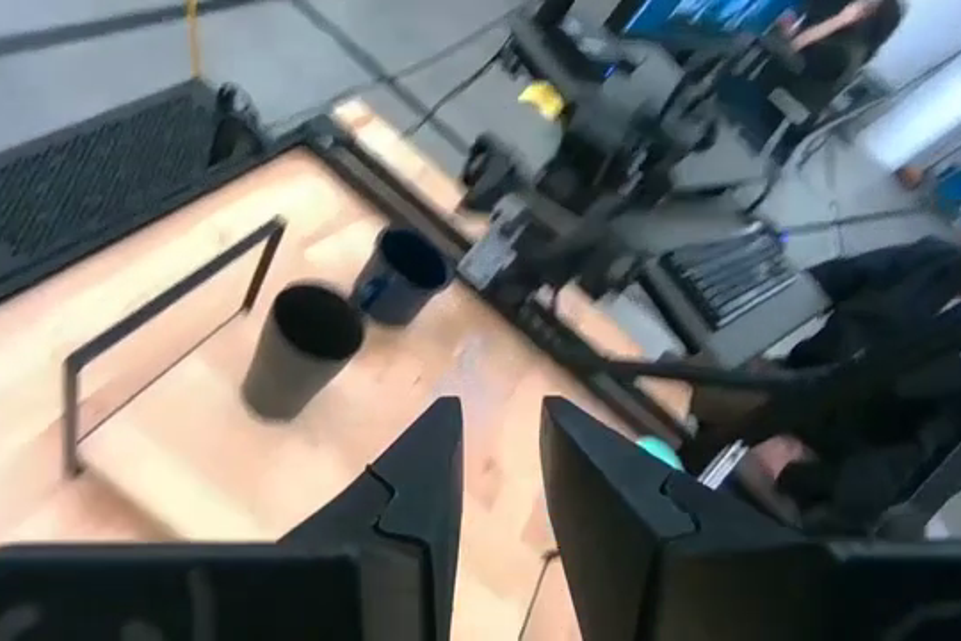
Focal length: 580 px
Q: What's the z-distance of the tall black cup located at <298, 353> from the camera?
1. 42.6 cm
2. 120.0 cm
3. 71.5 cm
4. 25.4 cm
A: 1
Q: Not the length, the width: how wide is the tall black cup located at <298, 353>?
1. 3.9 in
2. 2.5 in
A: 2
